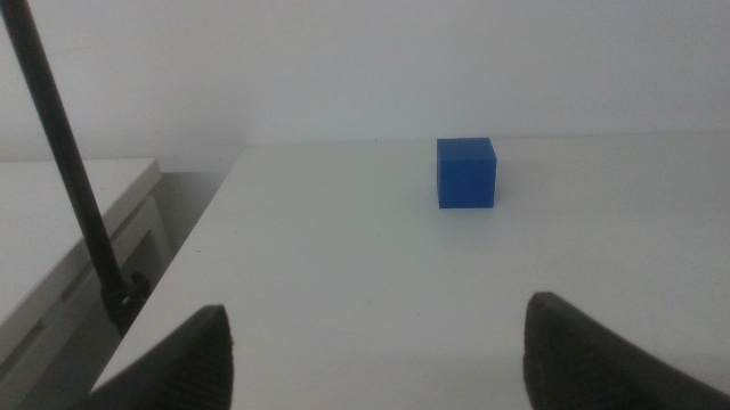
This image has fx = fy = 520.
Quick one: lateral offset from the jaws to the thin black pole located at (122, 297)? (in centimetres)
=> 22.3 centimetres to the left, approximately.
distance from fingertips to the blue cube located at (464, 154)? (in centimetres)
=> Roughly 35.7 centimetres.
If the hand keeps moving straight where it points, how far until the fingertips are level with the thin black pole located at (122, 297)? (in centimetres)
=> 30.8 centimetres along the approach axis.
